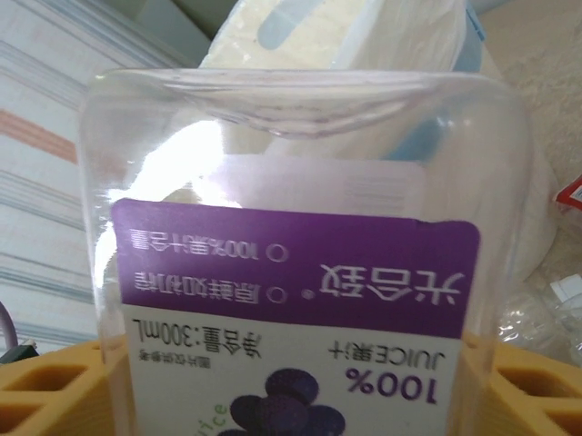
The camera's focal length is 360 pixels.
Measured from the fingertips in the gripper frame, the bin @ (300, 36) lies 1 cm to the right, 7 cm up and 34 cm forward.
